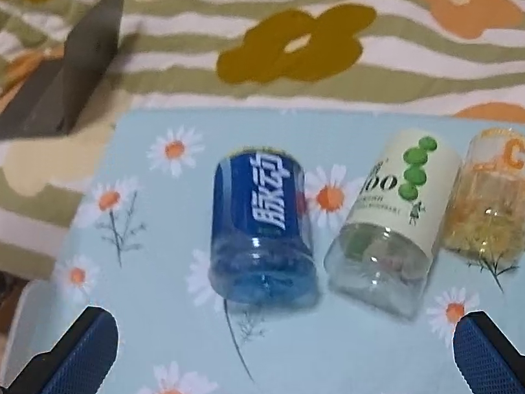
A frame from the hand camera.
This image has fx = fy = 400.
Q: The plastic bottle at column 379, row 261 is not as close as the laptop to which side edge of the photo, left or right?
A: left
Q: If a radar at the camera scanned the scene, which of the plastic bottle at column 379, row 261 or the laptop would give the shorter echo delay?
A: the plastic bottle
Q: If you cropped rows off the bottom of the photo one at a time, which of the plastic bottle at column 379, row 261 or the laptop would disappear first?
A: the plastic bottle
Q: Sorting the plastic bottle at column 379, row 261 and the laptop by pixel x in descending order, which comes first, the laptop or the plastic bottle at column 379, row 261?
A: the plastic bottle
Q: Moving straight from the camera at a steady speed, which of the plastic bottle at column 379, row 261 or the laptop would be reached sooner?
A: the plastic bottle
